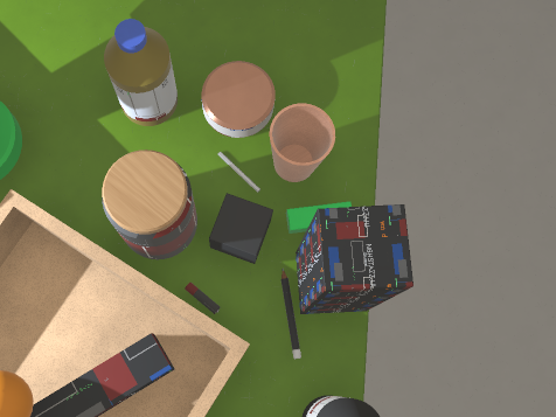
Q1. What's the as-the-crow-flies distance from the cup near <300, 140> to the can near <238, 98>? I need it in cm. Round it. Reply in plain English.
A1. distance from the cup near <300, 140> to the can near <238, 98> is roughly 9 cm

Q2. What is the depth separation between the bottle near <141, 73> and the cup near <300, 140>, the farther of the two? I need it in cm. Round it. Reply in plain English.
A2. Taking the bottle near <141, 73> as the reference, the cup near <300, 140> is farther away by 11 cm.

Q3. Give an estimate of the distance between the bottle near <141, 73> and the battery near <202, 298>. I need it in cm. Round it. Reply in plain English.
A3. Measured point to point, the bottle near <141, 73> and the battery near <202, 298> are 25 cm apart.

Q4. i need the depth for the spot at pixel <189, 255>
I need it in cm. Round it. Reply in plain English.
A4. As far as I can tell, the spot at pixel <189, 255> is 78 cm from the camera.

Q5. What is the distance between the camera and the can near <238, 98>? I need it in cm. Round it. Reply in plain English.
A5. The can near <238, 98> appears at a camera distance of 79 cm.

Q6. If you stretched a string from the spot at pixel <373, 355> straight to the spot at pixel <36, 294>, how long would it be? I need it in cm. Round it. Reply in plain English.
A6. The distance of the spot at pixel <373, 355> from the spot at pixel <36, 294> is about 90 cm.

Q7. What's the distance to the spot at pixel <373, 355> from the camera position? I need it in cm. Round it. Reply in plain English.
A7. The camera is separated from the spot at pixel <373, 355> by 149 cm.

